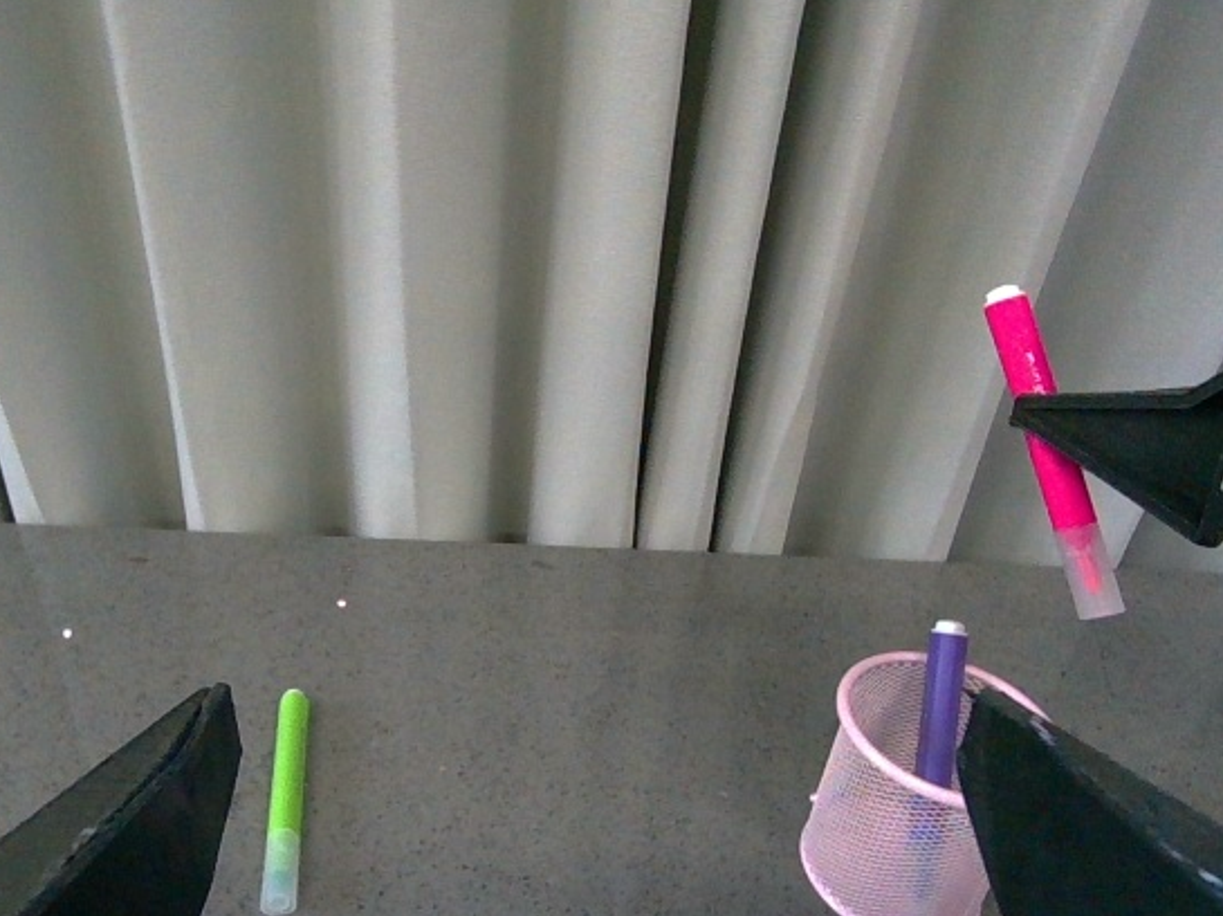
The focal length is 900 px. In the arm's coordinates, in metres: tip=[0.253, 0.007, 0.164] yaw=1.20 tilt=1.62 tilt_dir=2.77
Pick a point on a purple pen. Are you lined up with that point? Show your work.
Purple pen: pixel (943, 699)
Spot straight below the gripper: below the image
Offset right in the image ≈ 0.185 m
Offset up in the image ≈ 0.228 m
Image right, in the arm's axes = (cos(yaw), sin(yaw)) = (cos(1.20), sin(1.20)) = (0.362, 0.932)
Image up, in the arm's axes = (-sin(yaw), cos(yaw)) = (-0.932, 0.362)
Move = offset right × image right + offset up × image up = 0.185 × (0.362, 0.932) + 0.228 × (-0.932, 0.362) = (-0.146, 0.255) m
Target = tip + move = (0.253, 0.007) + (-0.146, 0.255) = (0.107, 0.262) m
Distance to move = √((-0.146)² + 0.255²) = 0.294 m
Lined up (within 0.02 m)? 0.294 ≥ 0.02, so no
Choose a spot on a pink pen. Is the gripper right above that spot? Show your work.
Pink pen: pixel (1046, 454)
Spot straight below the gripper: below the image
Offset right in the image ≈ 0.175 m
Offset up in the image ≈ 0.198 m
Image right, in the arm's axes = (cos(yaw), sin(yaw)) = (cos(1.20), sin(1.20)) = (0.362, 0.932)
Image up, in the arm's axes = (-sin(yaw), cos(yaw)) = (-0.932, 0.362)
Move = offset right × image right + offset up × image up = 0.175 × (0.362, 0.932) + 0.198 × (-0.932, 0.362) = (-0.121, 0.235) m
Target = tip + move = (0.253, 0.007) + (-0.121, 0.235) = (0.132, 0.242) m
Distance to move = √((-0.121)² + 0.235²) = 0.264 m
Lined up (within 0.02 m)? 0.264 ≥ 0.02, so no
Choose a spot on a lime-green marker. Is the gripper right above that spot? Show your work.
Lime-green marker: pixel (283, 795)
Spot straight below the gripper: below the image
Offset right in the image ≈ -0.110 m
Offset up in the image ≈ 0.246 m
Image right, in the arm's axes = (cos(yaw), sin(yaw)) = (cos(1.20), sin(1.20)) = (0.362, 0.932)
Image up, in the arm's axes = (-sin(yaw), cos(yaw)) = (-0.932, 0.362)
Move = offset right × image right + offset up × image up = -0.110 × (0.362, 0.932) + 0.246 × (-0.932, 0.362) = (-0.269, -0.013) m
Target = tip + move = (0.253, 0.007) + (-0.269, -0.013) = (-0.016, -0.006) m
Distance to move = √((-0.269)² + (-0.013)²) = 0.269 m
Lined up (within 0.02 m)? 0.269 ≥ 0.02, so no
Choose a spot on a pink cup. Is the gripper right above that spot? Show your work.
Pink cup: pixel (898, 804)
Spot straight below the gripper: below the image
Offset right in the image ≈ 0.152 m
Offset up in the image ≈ 0.183 m
Image right, in the arm's axes = (cos(yaw), sin(yaw)) = (cos(1.20), sin(1.20)) = (0.362, 0.932)
Image up, in the arm's axes = (-sin(yaw), cos(yaw)) = (-0.932, 0.362)
Move = offset right × image right + offset up × image up = 0.152 × (0.362, 0.932) + 0.183 × (-0.932, 0.362) = (-0.116, 0.208) m
Target = tip + move = (0.253, 0.007) + (-0.116, 0.208) = (0.137, 0.215) m
Distance to move = √((-0.116)² + 0.208²) = 0.238 m
Lined up (within 0.02 m)? 0.238 ≥ 0.02, so no
